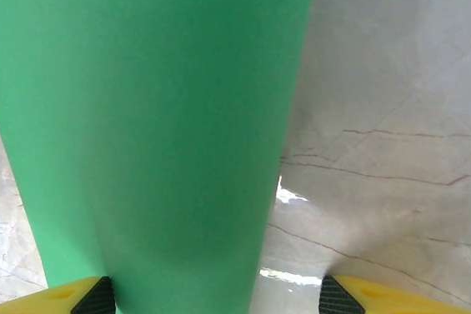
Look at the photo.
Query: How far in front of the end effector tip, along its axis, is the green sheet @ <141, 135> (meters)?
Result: Around 0.008m.
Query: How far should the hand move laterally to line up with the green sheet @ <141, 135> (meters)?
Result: 0.019m left.
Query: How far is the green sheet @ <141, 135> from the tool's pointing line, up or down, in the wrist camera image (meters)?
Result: 0.044m up.
